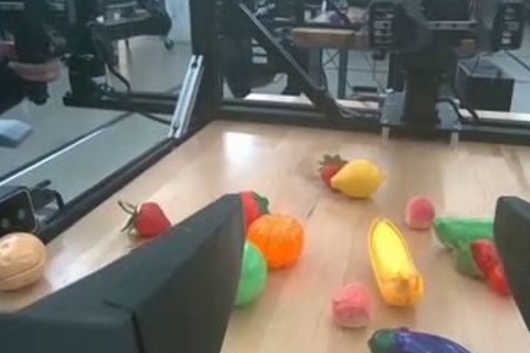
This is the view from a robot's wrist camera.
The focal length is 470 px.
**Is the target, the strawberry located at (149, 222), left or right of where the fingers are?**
left

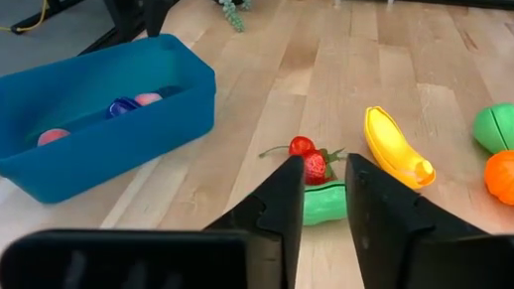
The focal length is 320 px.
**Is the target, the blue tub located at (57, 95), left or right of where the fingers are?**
left

